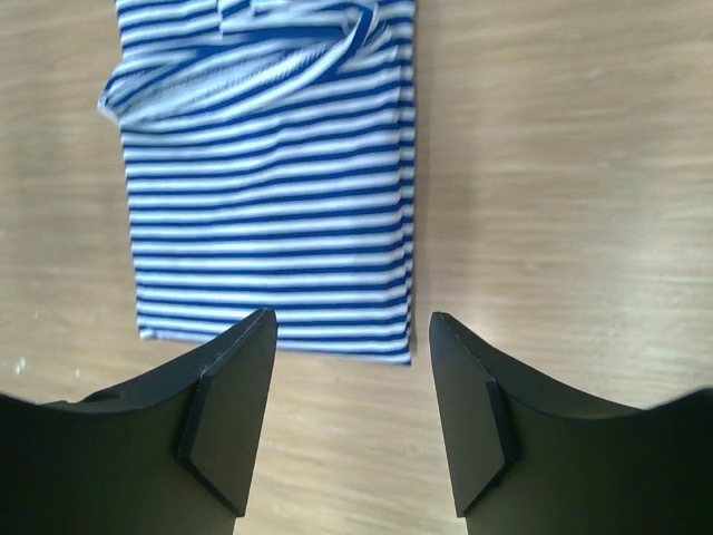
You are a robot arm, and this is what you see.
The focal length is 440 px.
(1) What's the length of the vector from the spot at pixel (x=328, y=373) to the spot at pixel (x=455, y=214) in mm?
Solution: The segment joining the spot at pixel (x=328, y=373) and the spot at pixel (x=455, y=214) has a length of 124 millimeters.
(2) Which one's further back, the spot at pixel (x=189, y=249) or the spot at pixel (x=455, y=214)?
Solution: Of the spot at pixel (x=189, y=249) and the spot at pixel (x=455, y=214), the more distant from the viewpoint is the spot at pixel (x=189, y=249).
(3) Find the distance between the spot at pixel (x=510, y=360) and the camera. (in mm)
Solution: The estimated depth of the spot at pixel (x=510, y=360) from the camera is 95 millimeters.
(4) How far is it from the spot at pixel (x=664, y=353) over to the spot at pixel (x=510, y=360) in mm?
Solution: distance from the spot at pixel (x=664, y=353) to the spot at pixel (x=510, y=360) is roughly 159 millimeters
